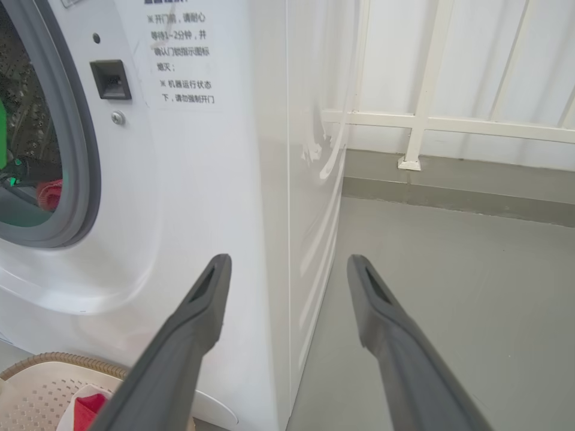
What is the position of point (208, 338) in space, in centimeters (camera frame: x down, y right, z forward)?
(3.3, -2.2, 7.9)

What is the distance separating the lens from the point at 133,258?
0.254 metres

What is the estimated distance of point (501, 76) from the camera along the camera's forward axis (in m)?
0.855

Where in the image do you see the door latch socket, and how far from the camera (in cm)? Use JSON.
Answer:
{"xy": [109, 78], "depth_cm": 16.5}

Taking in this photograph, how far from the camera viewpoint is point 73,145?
199mm

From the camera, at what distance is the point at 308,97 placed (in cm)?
21.0

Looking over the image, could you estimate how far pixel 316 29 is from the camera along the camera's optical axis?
0.663ft

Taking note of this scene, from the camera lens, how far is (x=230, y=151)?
14.8cm

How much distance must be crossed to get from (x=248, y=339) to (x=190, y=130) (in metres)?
0.172

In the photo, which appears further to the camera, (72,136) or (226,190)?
(72,136)

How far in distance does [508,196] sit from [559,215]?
0.157 meters

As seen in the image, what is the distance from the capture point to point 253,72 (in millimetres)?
126

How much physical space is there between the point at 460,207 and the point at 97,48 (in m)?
1.021

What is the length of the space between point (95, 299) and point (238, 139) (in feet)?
0.901

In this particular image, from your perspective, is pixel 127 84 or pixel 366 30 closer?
pixel 127 84

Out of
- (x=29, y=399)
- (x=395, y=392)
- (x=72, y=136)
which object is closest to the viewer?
(x=395, y=392)

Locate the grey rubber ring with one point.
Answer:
(82, 179)

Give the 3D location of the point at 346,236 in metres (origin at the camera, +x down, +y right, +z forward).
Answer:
(0.059, 0.159, 0.814)

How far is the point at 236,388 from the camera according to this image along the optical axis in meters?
0.293

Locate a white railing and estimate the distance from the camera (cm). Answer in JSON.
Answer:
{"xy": [496, 126], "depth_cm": 86.7}
